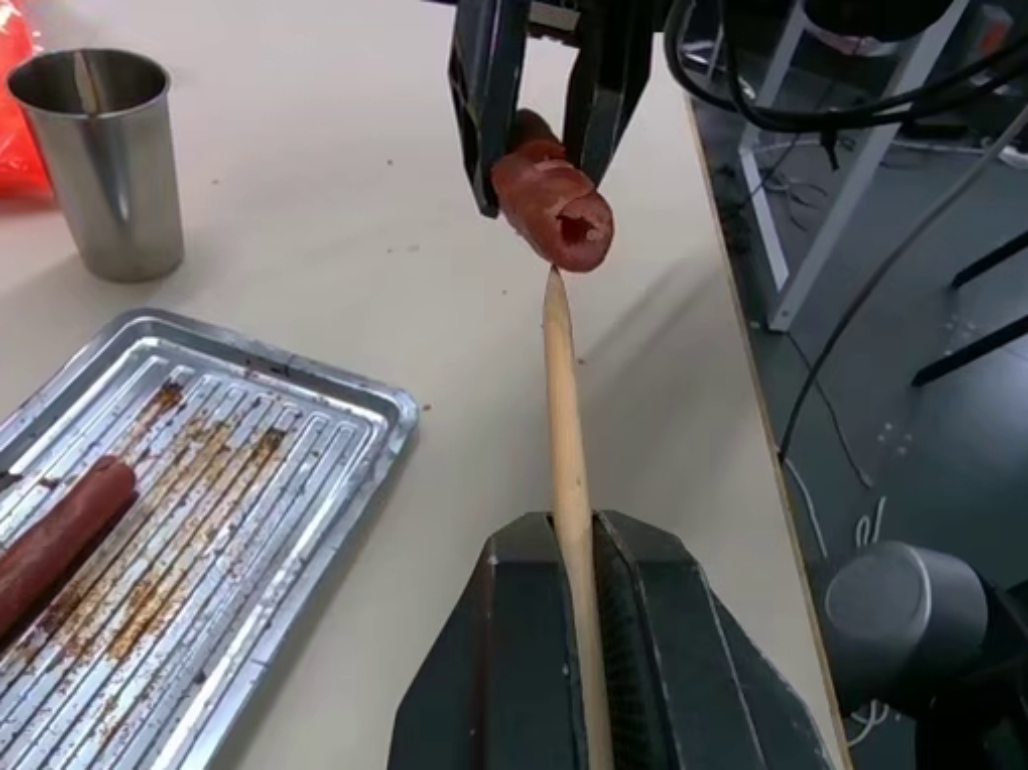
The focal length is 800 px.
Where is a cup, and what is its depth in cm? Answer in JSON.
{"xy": [101, 170], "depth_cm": 32.8}
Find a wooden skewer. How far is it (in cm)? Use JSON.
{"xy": [567, 452], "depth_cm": 11.0}
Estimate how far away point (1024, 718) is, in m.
0.35
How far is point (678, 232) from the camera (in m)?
0.45
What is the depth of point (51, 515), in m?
0.26
